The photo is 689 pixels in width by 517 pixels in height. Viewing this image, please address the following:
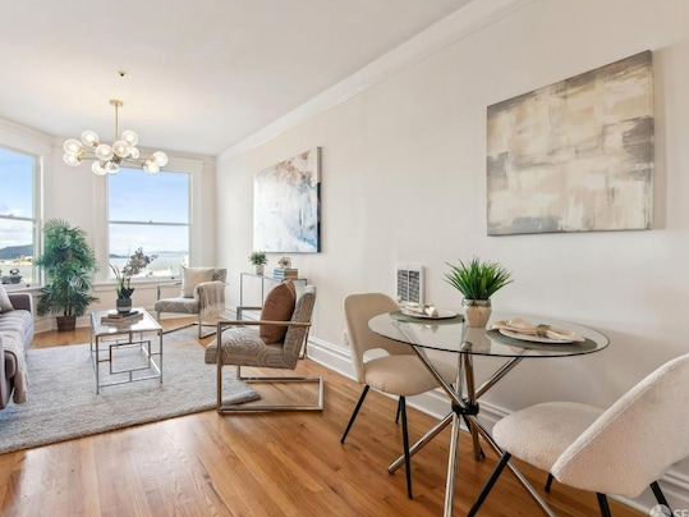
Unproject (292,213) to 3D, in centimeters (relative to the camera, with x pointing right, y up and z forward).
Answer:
(-59, 50, 440)

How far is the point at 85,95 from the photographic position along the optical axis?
384cm

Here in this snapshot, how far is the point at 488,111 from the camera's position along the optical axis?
2.44 m

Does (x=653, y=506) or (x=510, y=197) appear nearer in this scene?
(x=653, y=506)

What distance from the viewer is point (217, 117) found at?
4636mm

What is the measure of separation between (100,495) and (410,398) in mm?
2006

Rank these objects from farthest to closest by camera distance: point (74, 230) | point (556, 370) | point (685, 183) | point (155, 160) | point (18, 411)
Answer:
1. point (74, 230)
2. point (155, 160)
3. point (18, 411)
4. point (556, 370)
5. point (685, 183)

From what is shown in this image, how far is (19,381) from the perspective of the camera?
7.90 feet

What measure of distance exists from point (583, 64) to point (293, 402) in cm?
274

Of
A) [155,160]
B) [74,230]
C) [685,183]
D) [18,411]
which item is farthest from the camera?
[74,230]

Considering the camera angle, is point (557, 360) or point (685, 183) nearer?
point (685, 183)

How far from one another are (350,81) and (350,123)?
0.36 m

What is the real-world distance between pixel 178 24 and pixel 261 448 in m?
2.78

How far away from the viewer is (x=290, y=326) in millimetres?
2836

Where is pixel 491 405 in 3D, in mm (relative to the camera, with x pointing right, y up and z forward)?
(886, -887, 2471)

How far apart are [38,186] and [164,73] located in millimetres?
3272

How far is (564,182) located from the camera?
2088 millimetres

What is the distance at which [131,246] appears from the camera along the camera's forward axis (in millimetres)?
6092

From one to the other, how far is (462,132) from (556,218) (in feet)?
2.80

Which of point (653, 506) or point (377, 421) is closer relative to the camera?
point (653, 506)

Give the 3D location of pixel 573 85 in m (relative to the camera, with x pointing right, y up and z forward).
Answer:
(1.15, 0.87, 2.05)

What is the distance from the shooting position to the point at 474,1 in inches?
97.3

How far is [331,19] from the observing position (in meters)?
2.65
